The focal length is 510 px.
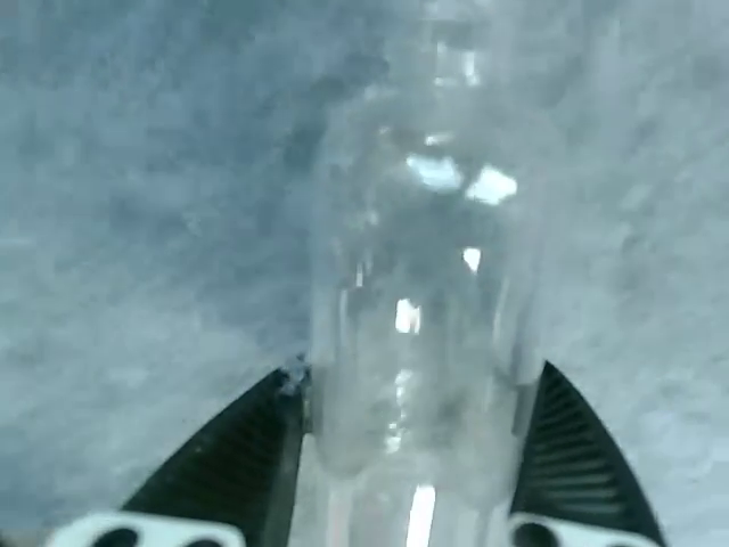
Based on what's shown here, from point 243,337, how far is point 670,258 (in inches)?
3.79

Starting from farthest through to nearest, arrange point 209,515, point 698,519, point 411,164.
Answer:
point 698,519 → point 411,164 → point 209,515

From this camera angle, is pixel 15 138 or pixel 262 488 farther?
pixel 15 138

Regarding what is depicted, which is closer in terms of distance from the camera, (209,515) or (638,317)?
(209,515)

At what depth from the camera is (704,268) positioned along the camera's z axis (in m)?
0.107

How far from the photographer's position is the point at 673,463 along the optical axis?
0.130 meters

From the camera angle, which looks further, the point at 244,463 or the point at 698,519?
the point at 698,519

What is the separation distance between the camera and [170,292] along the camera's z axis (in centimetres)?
11.9

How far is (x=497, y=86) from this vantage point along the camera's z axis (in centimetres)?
9.5

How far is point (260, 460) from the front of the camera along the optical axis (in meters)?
0.091

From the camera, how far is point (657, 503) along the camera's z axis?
135mm

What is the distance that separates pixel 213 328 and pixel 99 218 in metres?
0.035

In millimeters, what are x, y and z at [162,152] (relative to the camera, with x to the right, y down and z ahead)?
(-44, -25, 105)

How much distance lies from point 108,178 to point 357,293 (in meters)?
0.057

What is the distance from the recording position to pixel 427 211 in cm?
10.1

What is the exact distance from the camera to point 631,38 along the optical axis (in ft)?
0.297

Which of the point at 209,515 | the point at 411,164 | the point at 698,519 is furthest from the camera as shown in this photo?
the point at 698,519

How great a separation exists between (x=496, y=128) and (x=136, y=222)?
7.8cm

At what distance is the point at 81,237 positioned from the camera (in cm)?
11.4

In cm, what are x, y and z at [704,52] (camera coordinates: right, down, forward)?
(5.8, -3.9, 9.1)

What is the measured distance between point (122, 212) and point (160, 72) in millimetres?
31

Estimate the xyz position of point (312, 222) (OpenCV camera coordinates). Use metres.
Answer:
(-0.014, -0.011, 0.109)

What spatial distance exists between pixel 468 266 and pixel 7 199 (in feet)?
0.329
